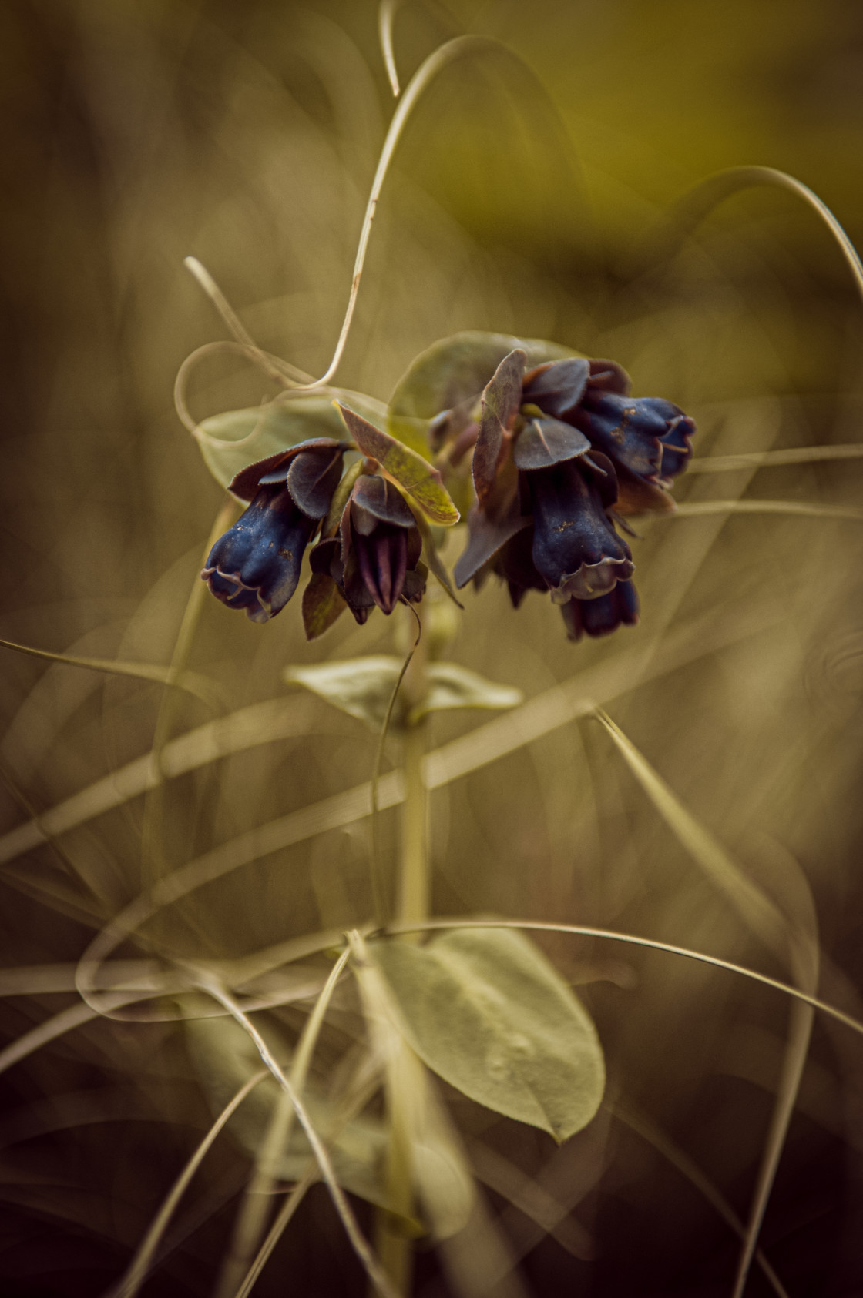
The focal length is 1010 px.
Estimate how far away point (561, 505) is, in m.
0.109
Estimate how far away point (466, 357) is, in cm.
12.8
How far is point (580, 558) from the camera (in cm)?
10.6
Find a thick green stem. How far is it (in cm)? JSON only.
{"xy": [407, 913], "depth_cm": 13.3}
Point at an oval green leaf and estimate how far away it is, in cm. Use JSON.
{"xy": [499, 1025], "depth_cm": 11.9}
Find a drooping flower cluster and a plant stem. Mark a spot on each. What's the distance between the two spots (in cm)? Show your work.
Drooping flower cluster: at (514, 470), depth ≈ 11.4 cm
Plant stem: at (414, 831), depth ≈ 13.1 cm
Gap across the image ≈ 4.5 cm
Depth gap = 13.1 - 11.4 = 1.7 cm
Total distance = √(gap across the image² + depth gap²) = √(4.5² + 1.7²) = 4.8 cm
